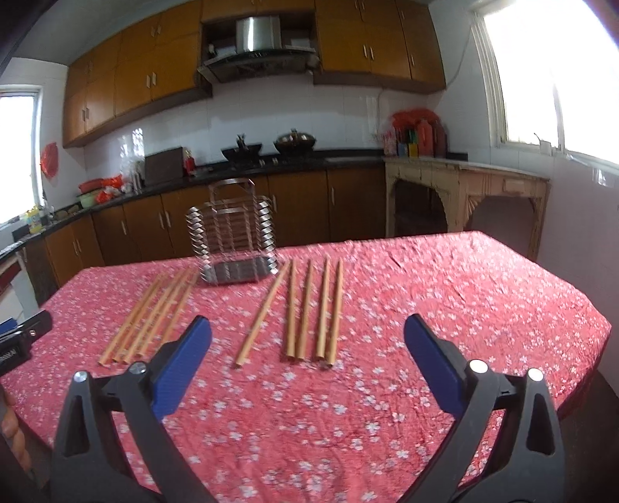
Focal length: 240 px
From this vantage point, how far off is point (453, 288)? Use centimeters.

Around 33.8 cm

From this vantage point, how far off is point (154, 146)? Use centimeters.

Around 171.0 cm

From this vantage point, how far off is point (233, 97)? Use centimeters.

Around 166.3 cm

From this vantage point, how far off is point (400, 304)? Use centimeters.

Around 31.9 cm

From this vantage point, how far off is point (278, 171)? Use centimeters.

Around 143.2 cm

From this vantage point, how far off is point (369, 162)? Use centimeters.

Around 146.8 cm

